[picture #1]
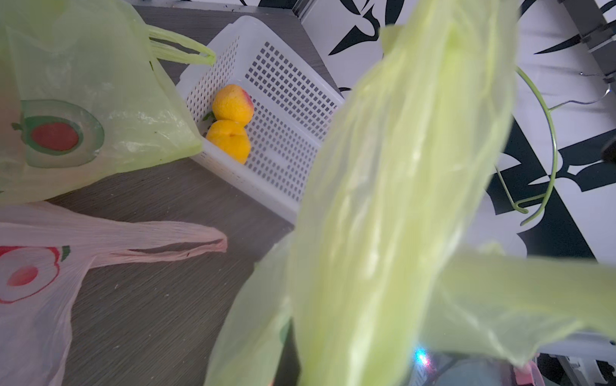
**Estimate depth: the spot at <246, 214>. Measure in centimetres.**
Roughly 41.0 centimetres.

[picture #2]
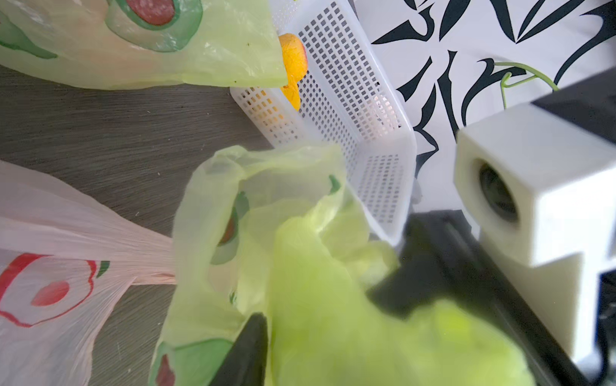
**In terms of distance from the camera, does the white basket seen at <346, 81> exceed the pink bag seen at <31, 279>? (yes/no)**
yes

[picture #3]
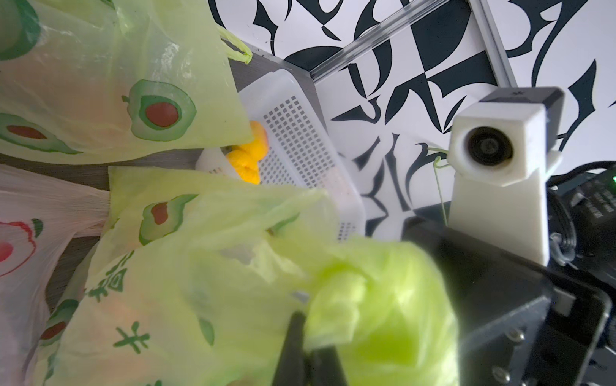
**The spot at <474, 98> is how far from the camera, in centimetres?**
Around 62.3 centimetres.

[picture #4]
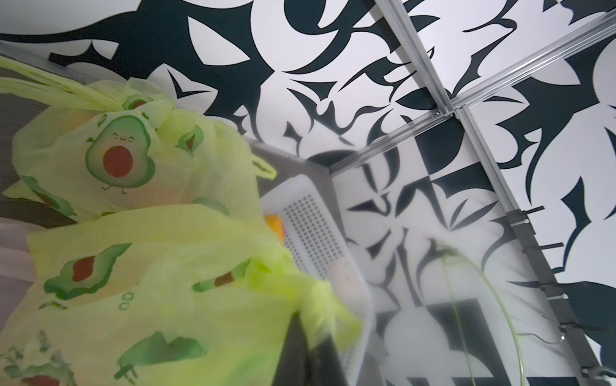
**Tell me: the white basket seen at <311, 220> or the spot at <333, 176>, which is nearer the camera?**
Pretty sure it's the white basket seen at <311, 220>.

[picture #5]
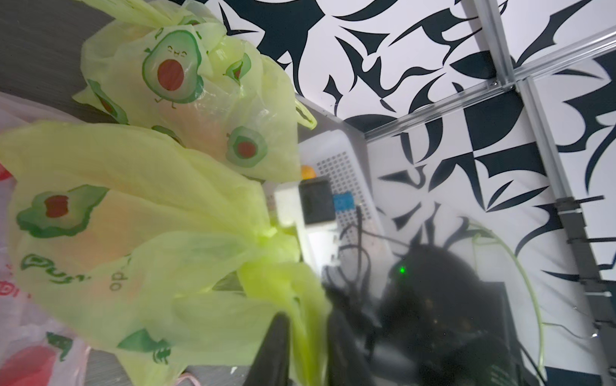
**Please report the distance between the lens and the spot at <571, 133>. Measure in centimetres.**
It's 59.0 centimetres away.

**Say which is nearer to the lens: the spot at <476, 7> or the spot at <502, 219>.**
The spot at <476, 7> is closer to the camera.

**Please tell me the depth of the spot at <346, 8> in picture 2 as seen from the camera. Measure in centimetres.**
It's about 40.4 centimetres away.

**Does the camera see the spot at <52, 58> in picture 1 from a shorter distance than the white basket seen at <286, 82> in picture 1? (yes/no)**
yes

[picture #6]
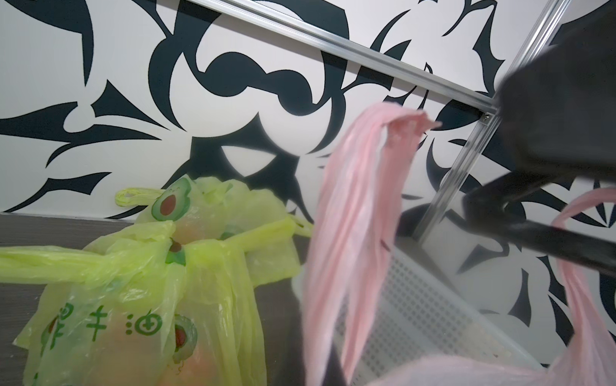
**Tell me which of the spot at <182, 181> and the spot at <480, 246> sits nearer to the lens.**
The spot at <182, 181> sits closer.

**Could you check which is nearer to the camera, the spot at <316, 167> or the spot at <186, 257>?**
Closer: the spot at <186, 257>

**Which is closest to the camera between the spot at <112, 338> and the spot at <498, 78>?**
Closer: the spot at <112, 338>

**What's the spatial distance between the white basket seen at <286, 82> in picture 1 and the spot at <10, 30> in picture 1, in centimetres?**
Somewhere around 37.7 centimetres.

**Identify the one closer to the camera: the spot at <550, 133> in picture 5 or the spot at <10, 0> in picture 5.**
the spot at <10, 0> in picture 5

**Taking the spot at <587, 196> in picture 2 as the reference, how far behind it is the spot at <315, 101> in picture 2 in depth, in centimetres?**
Estimated 40.8 centimetres.

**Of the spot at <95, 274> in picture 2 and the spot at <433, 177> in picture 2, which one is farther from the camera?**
The more distant is the spot at <433, 177> in picture 2.

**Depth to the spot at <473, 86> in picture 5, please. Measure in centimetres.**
Looks like 72.1 centimetres.

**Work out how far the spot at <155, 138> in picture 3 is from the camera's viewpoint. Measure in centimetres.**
About 19.1 centimetres from the camera.

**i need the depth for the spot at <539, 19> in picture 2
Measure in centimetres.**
Approximately 50.5 centimetres.

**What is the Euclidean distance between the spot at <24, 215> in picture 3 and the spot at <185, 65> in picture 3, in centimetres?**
roughly 18.2 centimetres

